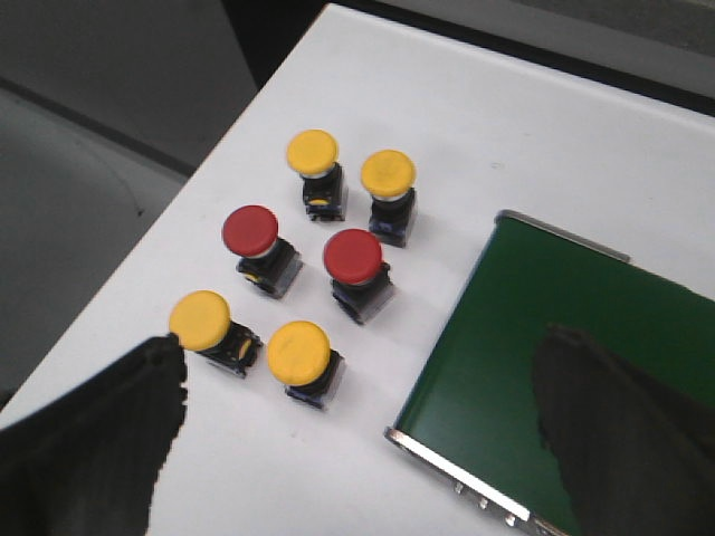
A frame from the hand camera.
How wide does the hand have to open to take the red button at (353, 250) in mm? 37 millimetres
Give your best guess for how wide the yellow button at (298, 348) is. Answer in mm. 37 millimetres
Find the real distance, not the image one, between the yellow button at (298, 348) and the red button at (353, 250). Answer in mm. 69 millimetres
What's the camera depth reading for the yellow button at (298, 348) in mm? 318 millimetres
